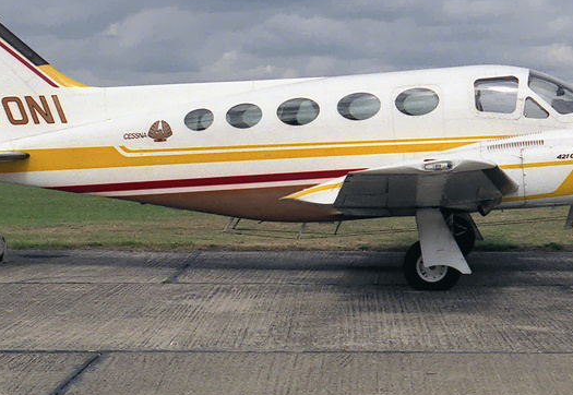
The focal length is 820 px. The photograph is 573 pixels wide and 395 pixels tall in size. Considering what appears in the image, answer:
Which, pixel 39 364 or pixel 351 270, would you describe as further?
pixel 351 270

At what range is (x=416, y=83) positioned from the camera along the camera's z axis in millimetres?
11007

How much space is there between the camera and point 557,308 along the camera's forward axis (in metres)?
9.01

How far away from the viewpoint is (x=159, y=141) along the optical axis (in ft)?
38.9

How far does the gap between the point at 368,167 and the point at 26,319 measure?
4.71m

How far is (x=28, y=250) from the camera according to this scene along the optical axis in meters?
15.0

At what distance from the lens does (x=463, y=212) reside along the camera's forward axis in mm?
10499

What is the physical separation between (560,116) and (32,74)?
7.87m

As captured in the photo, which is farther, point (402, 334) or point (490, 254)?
point (490, 254)

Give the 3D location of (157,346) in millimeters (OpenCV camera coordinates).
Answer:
(-1160, 1350, 7602)

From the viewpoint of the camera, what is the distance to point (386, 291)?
10.3 m

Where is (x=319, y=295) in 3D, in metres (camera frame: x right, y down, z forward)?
(0.41, 1.19, 10.08)

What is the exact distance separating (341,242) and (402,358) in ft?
27.5

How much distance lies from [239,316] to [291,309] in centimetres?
66

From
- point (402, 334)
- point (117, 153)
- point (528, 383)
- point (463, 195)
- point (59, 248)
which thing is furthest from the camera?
point (59, 248)

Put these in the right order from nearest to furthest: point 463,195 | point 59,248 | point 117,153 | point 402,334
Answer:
point 402,334
point 463,195
point 117,153
point 59,248

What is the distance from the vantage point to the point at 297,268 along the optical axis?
12340 millimetres

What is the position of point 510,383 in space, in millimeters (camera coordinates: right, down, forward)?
(1718, 1428, 6238)

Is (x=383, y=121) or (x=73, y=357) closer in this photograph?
(x=73, y=357)

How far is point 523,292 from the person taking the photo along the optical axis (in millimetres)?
9991

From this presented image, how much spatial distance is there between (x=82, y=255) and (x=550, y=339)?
8779 mm

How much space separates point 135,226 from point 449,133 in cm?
992

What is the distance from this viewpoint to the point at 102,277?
11723 millimetres
